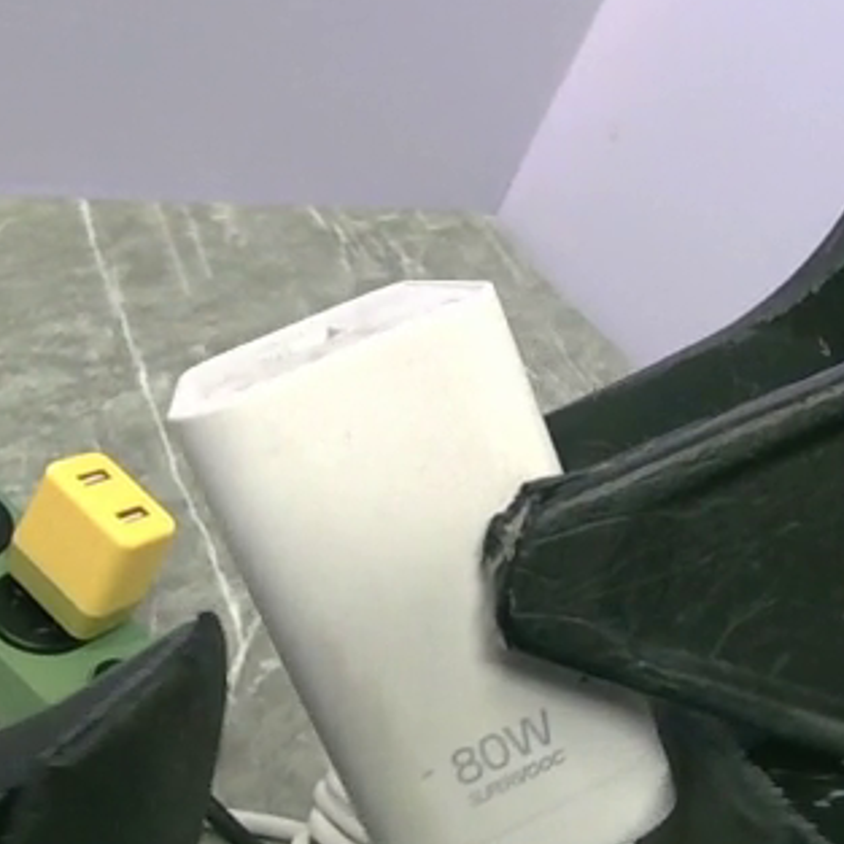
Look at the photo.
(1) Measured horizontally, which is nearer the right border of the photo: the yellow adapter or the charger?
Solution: the charger
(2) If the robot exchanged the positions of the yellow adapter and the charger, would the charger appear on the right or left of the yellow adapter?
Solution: left
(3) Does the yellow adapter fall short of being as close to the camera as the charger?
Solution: yes
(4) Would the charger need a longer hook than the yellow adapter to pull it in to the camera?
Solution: no
